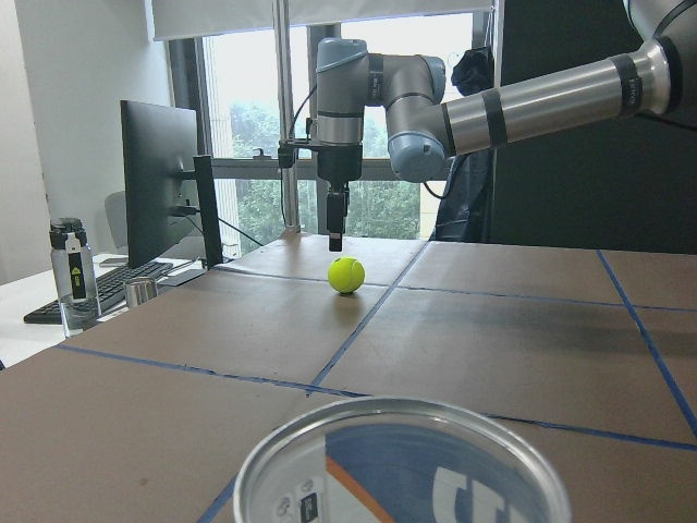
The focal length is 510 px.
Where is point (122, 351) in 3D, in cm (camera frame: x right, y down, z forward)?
(-31.5, 12.1, 70.6)

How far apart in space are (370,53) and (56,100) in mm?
1910

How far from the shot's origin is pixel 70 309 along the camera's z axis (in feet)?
3.087

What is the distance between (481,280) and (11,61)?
79.03 inches

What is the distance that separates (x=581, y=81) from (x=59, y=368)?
74.0 centimetres

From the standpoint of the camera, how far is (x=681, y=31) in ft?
1.821

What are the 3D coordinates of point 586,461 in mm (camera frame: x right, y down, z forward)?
(213, 177, 454)

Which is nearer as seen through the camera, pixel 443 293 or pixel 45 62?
pixel 443 293

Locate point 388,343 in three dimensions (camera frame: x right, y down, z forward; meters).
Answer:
(0.055, 0.111, 0.711)

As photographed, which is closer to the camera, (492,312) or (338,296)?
(492,312)

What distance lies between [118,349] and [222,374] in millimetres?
187

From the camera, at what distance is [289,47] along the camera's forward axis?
127.5cm

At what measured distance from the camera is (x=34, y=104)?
1.998 m

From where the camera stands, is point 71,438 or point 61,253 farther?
point 61,253

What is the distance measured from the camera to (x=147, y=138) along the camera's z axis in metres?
0.998

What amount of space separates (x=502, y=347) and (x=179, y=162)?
865 millimetres

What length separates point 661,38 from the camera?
0.568 meters

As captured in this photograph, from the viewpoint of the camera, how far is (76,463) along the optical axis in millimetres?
467

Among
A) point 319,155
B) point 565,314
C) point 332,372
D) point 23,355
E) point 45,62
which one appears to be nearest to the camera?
point 332,372

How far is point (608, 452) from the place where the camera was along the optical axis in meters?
0.464

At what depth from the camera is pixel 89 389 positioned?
0.601 m

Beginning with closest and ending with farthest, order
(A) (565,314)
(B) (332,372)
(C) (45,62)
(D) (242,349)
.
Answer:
(B) (332,372), (D) (242,349), (A) (565,314), (C) (45,62)

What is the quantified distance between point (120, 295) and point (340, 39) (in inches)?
31.30
